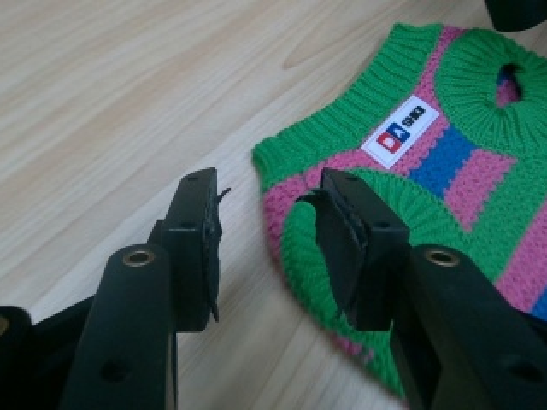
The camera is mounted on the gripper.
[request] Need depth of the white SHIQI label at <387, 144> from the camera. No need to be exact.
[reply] 0.15 meters
